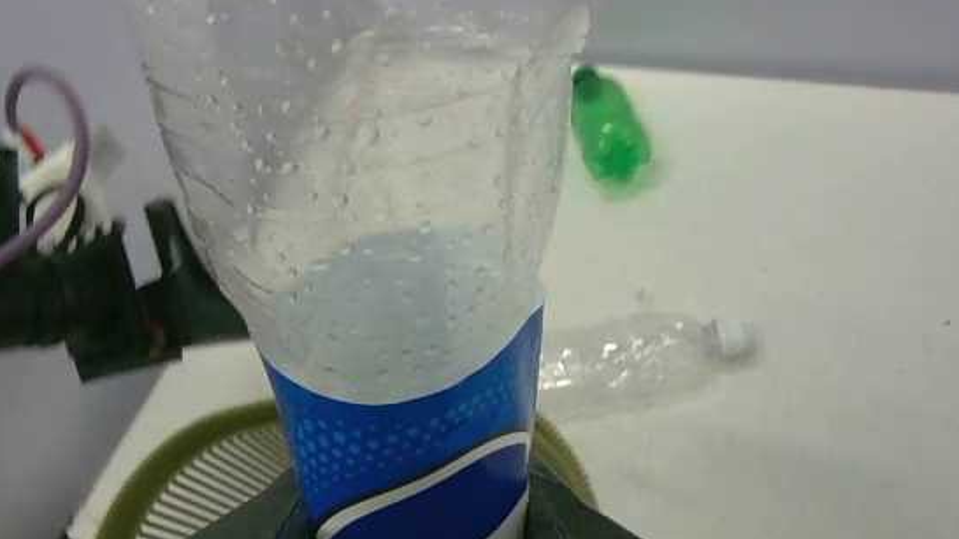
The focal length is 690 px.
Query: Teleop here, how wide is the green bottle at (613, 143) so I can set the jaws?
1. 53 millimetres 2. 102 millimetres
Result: 1.
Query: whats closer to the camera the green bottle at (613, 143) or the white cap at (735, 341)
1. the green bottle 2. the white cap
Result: 2.
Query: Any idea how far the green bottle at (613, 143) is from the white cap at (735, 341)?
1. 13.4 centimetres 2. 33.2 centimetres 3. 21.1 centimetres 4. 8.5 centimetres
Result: 3.
